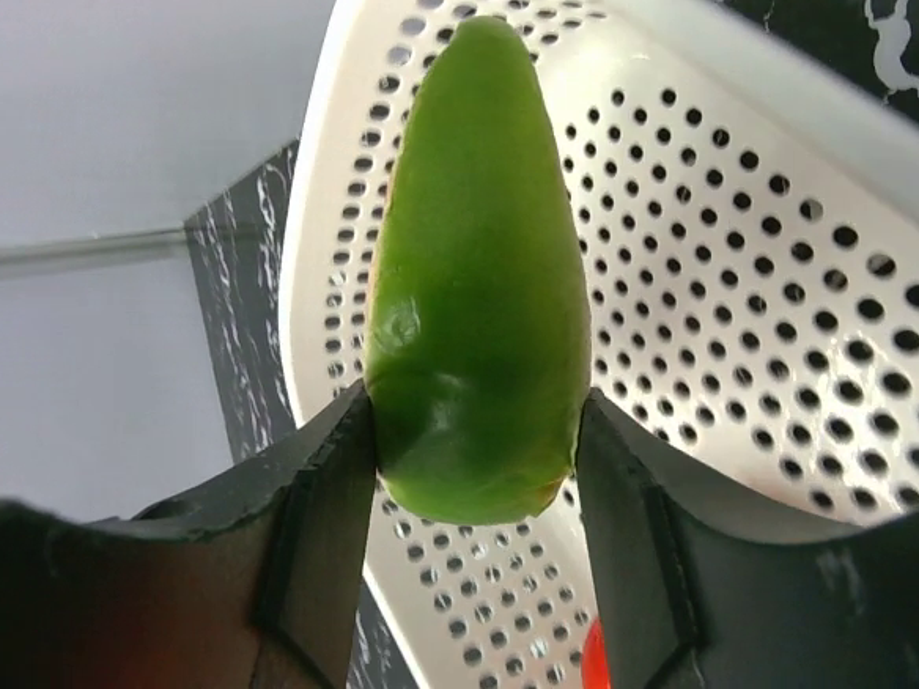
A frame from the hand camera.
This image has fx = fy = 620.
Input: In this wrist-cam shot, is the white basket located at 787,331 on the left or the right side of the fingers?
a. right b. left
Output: a
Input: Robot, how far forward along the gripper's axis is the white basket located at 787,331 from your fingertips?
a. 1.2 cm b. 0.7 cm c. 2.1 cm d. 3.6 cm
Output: d
